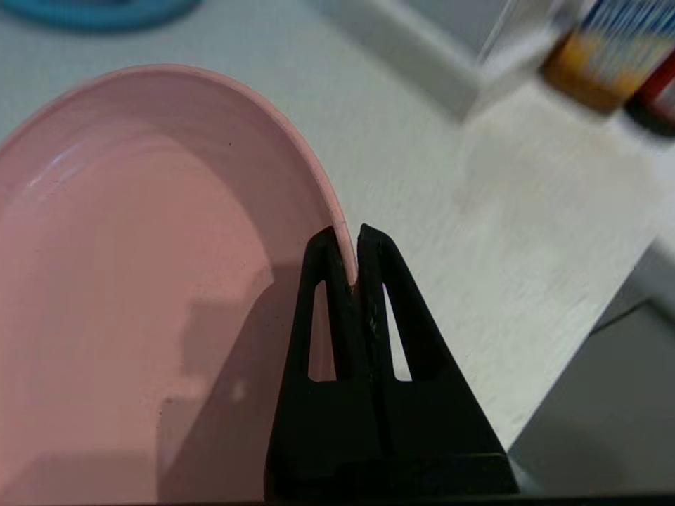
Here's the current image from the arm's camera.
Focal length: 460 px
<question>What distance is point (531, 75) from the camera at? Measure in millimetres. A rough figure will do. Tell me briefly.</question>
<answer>Somewhere near 403 mm.</answer>
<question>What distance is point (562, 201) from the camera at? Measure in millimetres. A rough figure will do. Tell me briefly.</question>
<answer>Somewhere near 330 mm.</answer>
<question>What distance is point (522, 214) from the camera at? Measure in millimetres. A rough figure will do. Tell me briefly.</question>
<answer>Somewhere near 315 mm.</answer>
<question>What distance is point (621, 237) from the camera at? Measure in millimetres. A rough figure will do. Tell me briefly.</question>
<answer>Somewhere near 321 mm.</answer>
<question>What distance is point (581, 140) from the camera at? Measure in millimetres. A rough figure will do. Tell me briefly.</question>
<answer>Somewhere near 372 mm.</answer>
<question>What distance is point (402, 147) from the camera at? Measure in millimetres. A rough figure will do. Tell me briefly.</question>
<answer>Somewhere near 329 mm.</answer>
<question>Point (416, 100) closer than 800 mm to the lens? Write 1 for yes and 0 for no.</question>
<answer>1</answer>
